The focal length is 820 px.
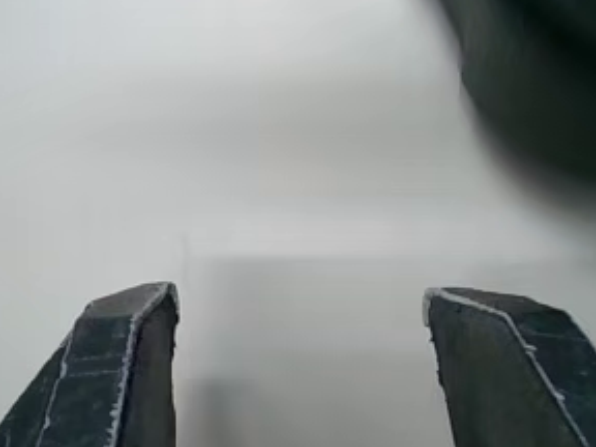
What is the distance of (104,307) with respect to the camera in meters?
0.105

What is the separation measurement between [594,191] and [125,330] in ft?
0.299

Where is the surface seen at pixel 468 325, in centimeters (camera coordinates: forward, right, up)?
(9.8, 2.0, -1.2)

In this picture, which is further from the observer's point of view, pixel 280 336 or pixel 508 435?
pixel 280 336

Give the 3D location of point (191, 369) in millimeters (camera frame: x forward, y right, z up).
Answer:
(118, -16, -21)

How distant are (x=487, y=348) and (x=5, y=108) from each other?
0.100m

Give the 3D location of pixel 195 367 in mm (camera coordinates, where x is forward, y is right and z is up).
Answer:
(118, -15, -21)

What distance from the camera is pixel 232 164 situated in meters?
0.142

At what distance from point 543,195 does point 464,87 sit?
2.7cm

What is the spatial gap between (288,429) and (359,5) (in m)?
0.093

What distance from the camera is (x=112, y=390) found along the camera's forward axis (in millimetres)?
71

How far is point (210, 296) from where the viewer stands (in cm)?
12.5

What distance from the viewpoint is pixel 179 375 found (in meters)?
0.117

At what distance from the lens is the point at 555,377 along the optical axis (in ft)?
0.244

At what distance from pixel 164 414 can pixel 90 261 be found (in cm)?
3.6

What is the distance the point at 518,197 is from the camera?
0.140m

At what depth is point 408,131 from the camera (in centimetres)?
14.9

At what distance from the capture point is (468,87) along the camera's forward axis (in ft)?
0.513

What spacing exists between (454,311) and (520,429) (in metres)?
0.028
